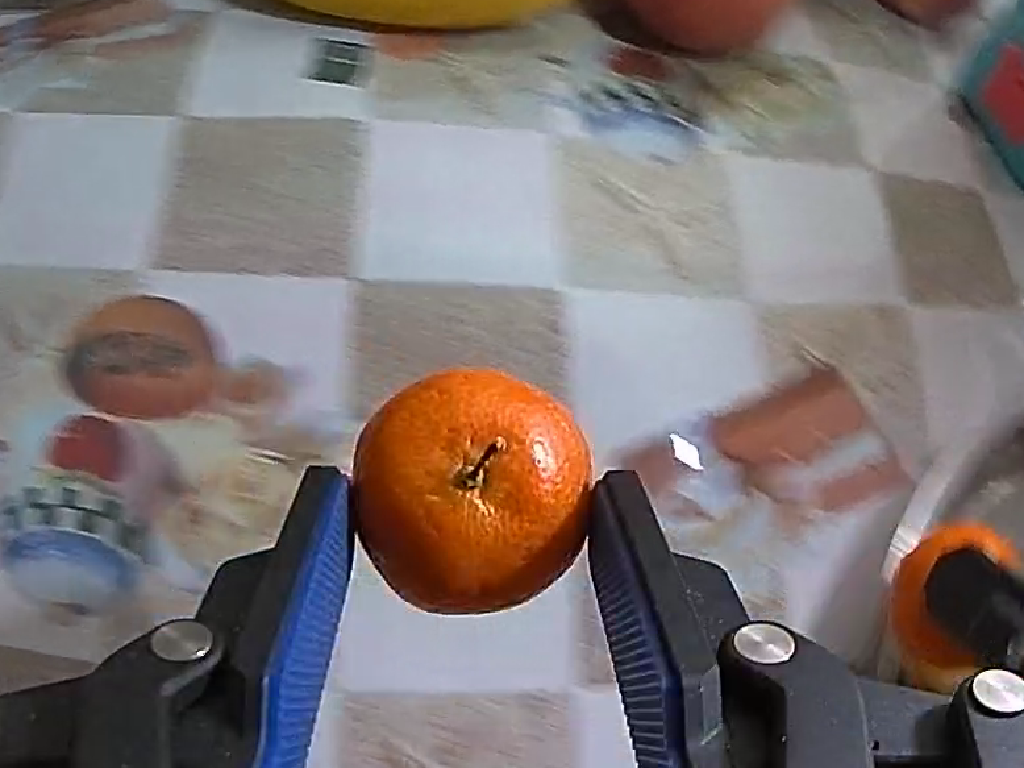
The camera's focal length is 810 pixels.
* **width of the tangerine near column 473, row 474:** 3.6 cm
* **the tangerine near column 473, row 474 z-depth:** 11.4 cm
